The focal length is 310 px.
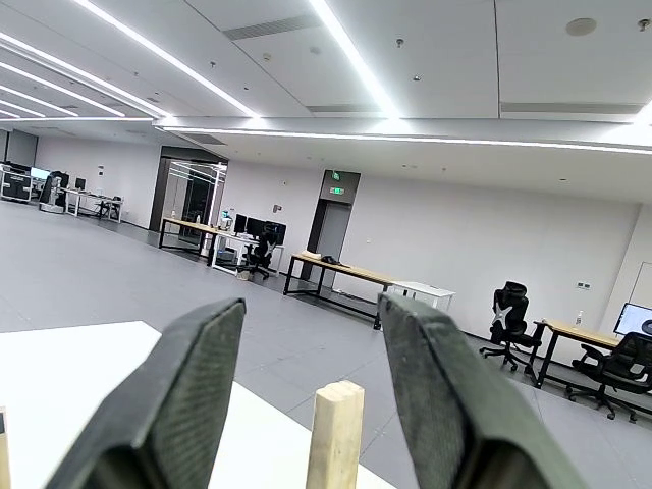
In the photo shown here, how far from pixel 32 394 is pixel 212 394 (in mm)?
549

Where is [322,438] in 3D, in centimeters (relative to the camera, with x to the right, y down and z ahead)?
(0.2, 10.9, 20.4)

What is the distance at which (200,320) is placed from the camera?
0.250ft

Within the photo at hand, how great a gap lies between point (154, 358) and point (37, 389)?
0.560m

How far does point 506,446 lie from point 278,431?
19.02 inches

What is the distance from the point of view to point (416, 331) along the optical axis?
72 millimetres

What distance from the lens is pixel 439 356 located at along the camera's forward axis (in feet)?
0.210

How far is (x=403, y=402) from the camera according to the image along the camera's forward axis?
0.080m

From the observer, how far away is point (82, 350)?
1.861 ft

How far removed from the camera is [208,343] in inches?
2.89

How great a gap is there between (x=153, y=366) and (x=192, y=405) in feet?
0.038

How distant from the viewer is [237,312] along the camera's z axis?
93mm

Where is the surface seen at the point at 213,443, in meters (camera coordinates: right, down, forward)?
(-0.026, 0.041, 0.075)

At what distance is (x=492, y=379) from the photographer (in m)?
0.062

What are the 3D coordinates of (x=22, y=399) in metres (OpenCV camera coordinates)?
(-0.414, 0.177, 0.423)

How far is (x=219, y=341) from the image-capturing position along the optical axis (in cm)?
8.0

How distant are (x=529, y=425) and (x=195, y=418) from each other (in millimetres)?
65
